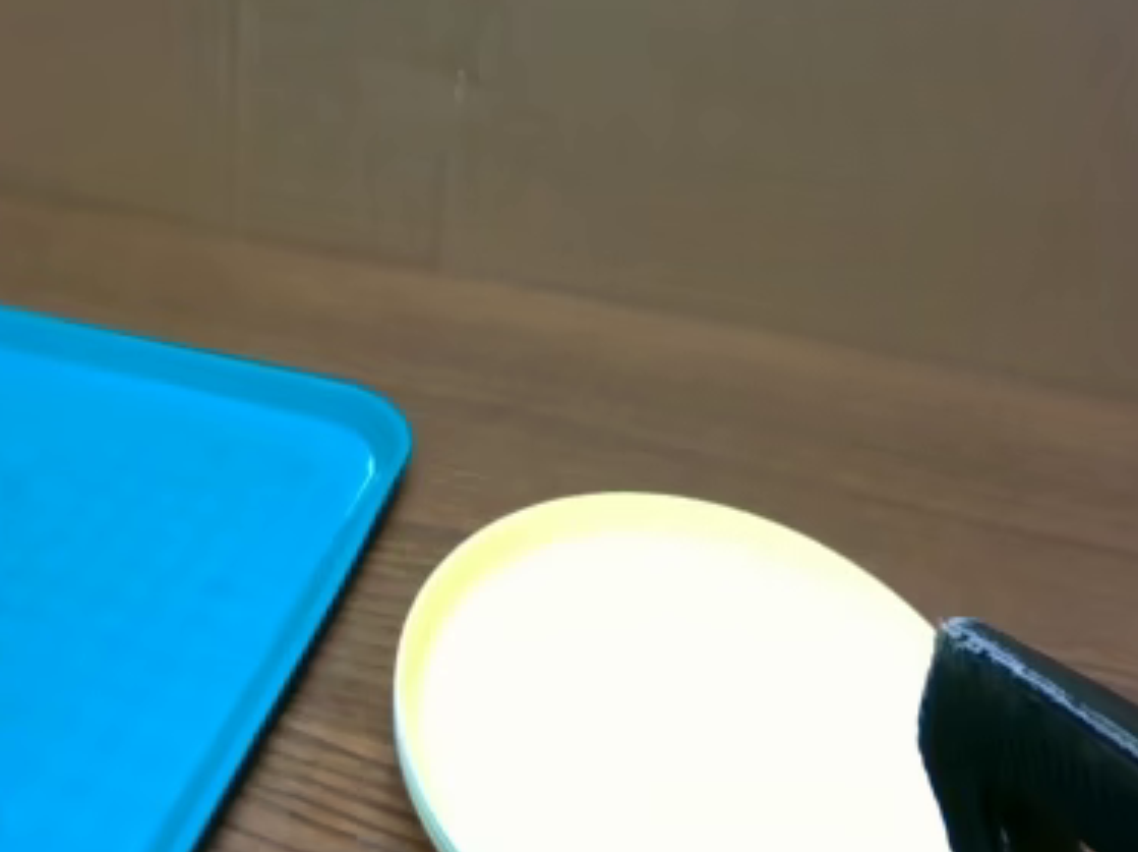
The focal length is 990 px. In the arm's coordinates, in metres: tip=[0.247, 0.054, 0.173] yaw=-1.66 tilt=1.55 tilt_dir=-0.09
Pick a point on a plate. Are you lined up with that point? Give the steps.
Plate: at (681, 676)
Where the gripper would land, going straight down: below the image
Offset right in the image ≈ 0.096 m
Offset up in the image ≈ 0.178 m
Image right, in the arm's axes = (cos(yaw), sin(yaw)) = (cos(-1.66), sin(-1.66)) = (-0.089, -0.996)
Image up, in the arm's axes = (-sin(yaw), cos(yaw)) = (0.996, -0.089)
Move = offset right · image right + offset up · image up = 0.096 · (-0.089, -0.996) + 0.178 · (0.996, -0.089) = (0.169, -0.111) m
Goal = tip + move = (0.247, 0.054) + (0.169, -0.111) = (0.416, -0.057) m
Distance to move = √(0.169² + (-0.111)²) = 0.202 m
Lined up (within 0.02 m)? 0.202 ≥ 0.02, so no
